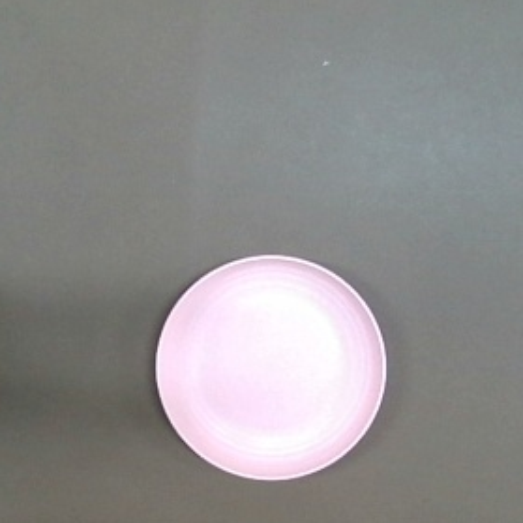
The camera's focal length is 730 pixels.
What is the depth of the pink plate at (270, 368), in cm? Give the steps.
True span: about 19.8 cm
Edge pixels: (156, 368), (387, 368)
Apparent span = 387 - 156 = 231 px
Distance from the camera = focal length * true span / apparent span = 730 * 19.8 / 231 = 62.6 cm
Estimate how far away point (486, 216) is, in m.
0.62
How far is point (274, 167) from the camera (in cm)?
61.8
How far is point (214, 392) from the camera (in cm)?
64.1
